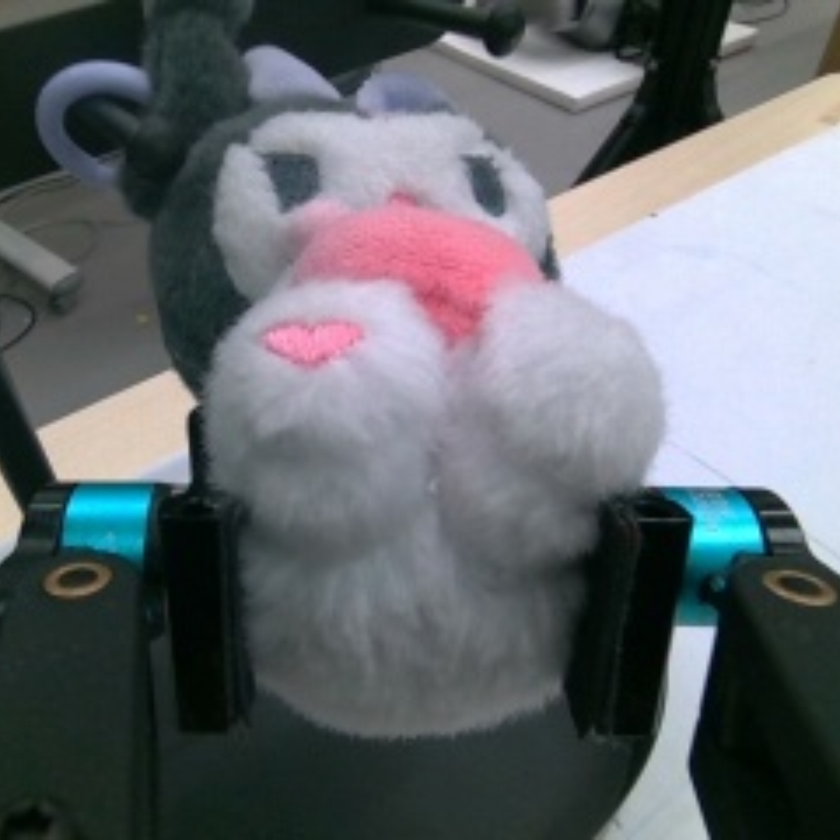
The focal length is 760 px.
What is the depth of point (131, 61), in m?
0.135
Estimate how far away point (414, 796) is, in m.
0.219
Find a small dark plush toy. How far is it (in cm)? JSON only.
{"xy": [425, 390], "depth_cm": 7.4}
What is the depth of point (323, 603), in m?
0.076
